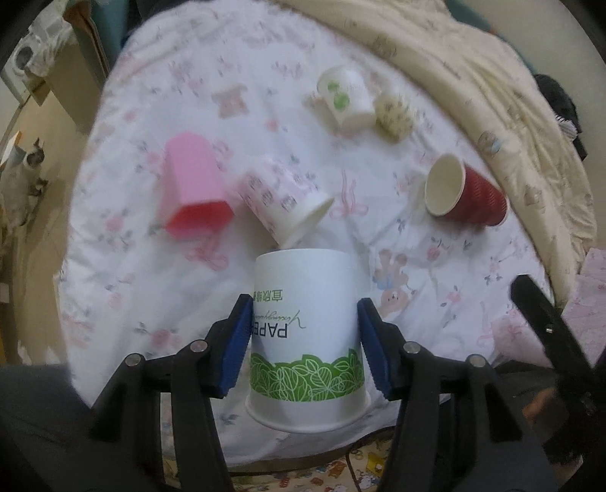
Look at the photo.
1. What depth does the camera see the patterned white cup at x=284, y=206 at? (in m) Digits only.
0.188
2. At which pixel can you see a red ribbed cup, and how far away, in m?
x=465, y=197, 0.227 m
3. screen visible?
no
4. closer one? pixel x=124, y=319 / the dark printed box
not in frame
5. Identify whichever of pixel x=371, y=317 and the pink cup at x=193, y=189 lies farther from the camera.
pink cup at x=193, y=189
